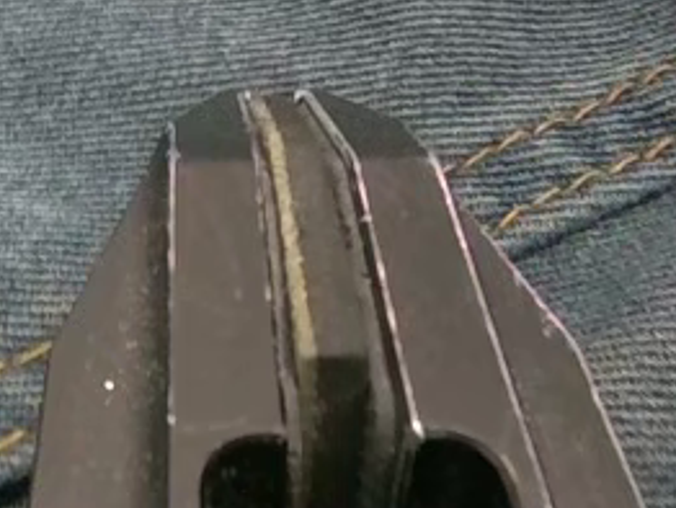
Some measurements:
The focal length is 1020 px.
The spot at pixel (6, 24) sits 98 millimetres from the camera.
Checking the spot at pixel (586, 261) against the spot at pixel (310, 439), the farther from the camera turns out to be the spot at pixel (586, 261).
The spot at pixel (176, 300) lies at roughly 62 millimetres from the camera.
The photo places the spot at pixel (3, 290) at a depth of 86 millimetres.
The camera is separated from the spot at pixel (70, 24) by 99 millimetres.
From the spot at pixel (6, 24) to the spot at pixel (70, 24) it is 7 millimetres.
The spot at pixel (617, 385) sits 87 millimetres from the camera.
